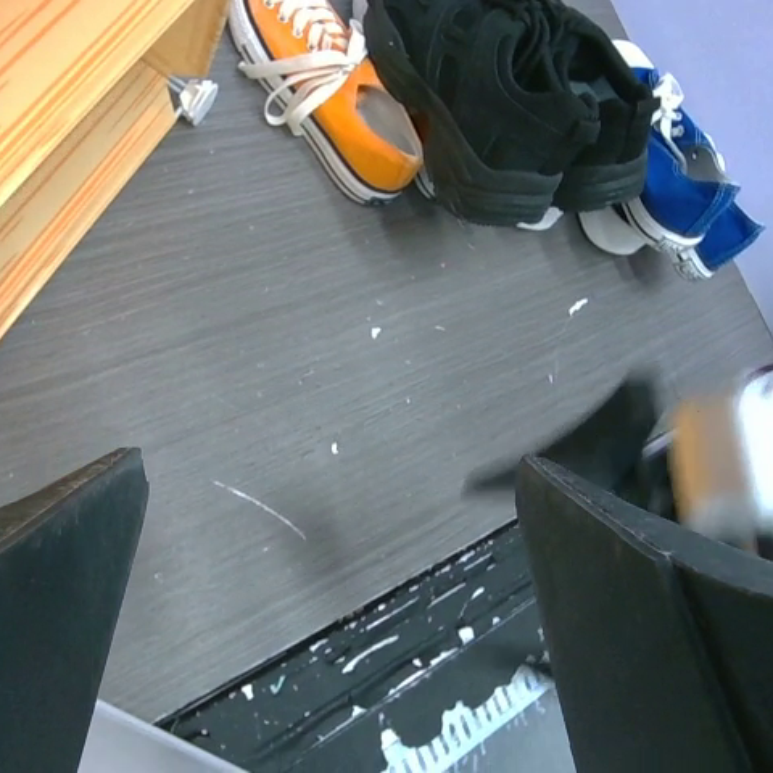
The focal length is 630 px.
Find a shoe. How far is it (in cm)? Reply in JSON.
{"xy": [293, 44], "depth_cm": 51.6}
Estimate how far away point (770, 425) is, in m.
0.182
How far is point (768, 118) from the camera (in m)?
0.728
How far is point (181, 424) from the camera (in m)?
0.446
